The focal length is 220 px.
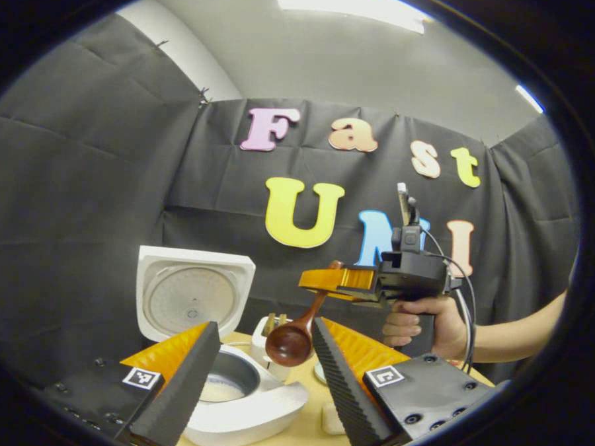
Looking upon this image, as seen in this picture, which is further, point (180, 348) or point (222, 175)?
point (222, 175)

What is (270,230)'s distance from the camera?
0.923 metres

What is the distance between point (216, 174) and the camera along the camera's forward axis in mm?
995

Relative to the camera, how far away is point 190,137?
3.418ft

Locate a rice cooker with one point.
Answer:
(236, 400)

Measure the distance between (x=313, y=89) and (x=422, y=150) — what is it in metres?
2.157

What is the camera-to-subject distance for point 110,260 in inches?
23.44

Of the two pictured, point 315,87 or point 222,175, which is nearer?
point 222,175

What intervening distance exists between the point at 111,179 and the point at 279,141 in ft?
2.765

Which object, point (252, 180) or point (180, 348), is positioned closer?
point (180, 348)

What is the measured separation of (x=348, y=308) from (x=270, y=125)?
113.2 centimetres

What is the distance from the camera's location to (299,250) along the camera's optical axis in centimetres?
90.8

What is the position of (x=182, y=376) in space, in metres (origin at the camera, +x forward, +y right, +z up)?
(0.060, -0.048, -0.079)

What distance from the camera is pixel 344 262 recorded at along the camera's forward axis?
2.940 feet

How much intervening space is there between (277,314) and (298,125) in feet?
3.602

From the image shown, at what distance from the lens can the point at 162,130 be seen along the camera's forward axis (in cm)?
81.8

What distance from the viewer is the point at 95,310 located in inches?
18.81

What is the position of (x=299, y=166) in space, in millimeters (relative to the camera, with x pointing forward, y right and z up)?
(1004, 14, 316)
